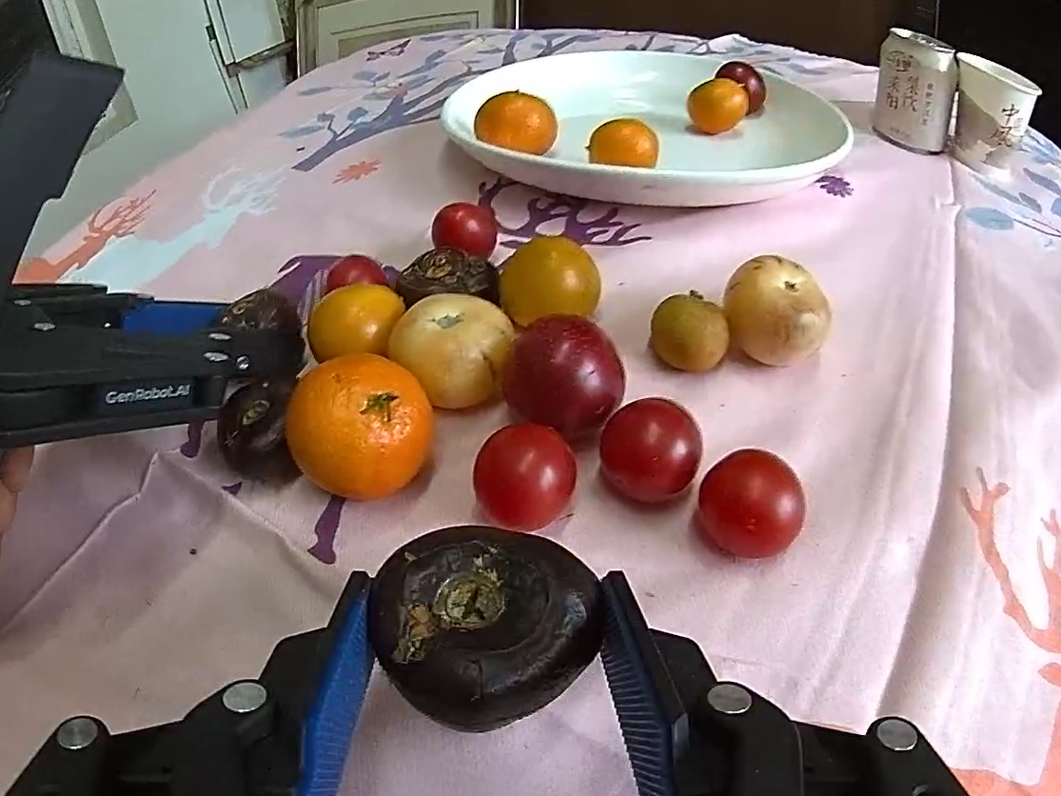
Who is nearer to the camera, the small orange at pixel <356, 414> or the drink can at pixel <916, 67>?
the small orange
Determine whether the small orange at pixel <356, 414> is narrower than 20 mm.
nope
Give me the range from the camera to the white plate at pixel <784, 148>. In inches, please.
12 in
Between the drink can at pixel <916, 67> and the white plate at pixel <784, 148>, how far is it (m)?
0.15 m
